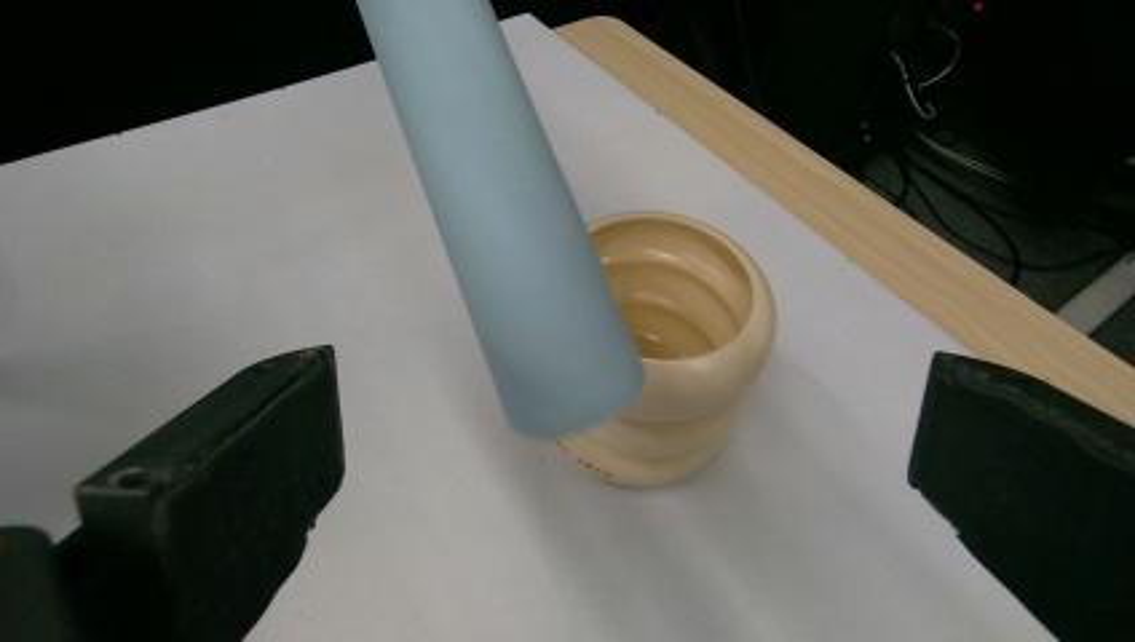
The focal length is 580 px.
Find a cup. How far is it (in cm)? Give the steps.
Location: (691, 290)
Edge pixels: (654, 483), (690, 221)
Apparent span = sqrt((690 - 654)^2 + (483 - 221)^2) = 264 px
Actual span: about 12.2 cm
Depth = focal length * actual span / apparent span = 580 * 12.2 / 264 = 26.8 cm
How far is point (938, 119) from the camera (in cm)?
148.6
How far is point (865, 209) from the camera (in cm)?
44.0
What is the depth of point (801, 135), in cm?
143.1
